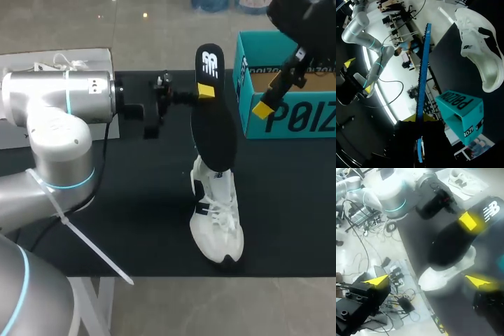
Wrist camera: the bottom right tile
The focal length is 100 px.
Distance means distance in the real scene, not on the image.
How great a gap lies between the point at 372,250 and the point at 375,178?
8.881ft

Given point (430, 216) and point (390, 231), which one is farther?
point (390, 231)

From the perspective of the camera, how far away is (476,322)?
35.8cm

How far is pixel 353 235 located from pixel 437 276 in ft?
7.080

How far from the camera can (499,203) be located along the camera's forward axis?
167mm

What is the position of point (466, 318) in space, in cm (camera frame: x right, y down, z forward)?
(20.9, 32.6, 38.1)

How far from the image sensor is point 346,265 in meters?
1.688

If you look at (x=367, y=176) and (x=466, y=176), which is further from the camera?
(x=367, y=176)

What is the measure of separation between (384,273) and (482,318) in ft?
3.764

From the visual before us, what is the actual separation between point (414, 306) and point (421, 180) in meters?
1.179

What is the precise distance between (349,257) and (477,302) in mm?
2218

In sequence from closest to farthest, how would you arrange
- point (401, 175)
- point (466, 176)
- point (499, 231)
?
point (401, 175) → point (499, 231) → point (466, 176)

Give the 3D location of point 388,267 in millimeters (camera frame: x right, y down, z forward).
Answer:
(-409, 203, 1303)

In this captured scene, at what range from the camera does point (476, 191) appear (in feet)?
1.692

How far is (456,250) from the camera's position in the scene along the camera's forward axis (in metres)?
0.237

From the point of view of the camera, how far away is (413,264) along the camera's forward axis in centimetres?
53.8

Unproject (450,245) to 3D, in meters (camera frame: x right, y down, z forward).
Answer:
(0.075, -0.015, 0.243)

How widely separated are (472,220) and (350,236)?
7.779 feet

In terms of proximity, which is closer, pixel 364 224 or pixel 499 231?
pixel 499 231

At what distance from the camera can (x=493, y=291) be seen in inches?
2.42

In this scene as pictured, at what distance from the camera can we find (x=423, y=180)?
0.238m

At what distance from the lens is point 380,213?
1.809m

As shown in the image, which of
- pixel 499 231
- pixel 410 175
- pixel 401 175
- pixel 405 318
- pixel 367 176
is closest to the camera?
pixel 410 175
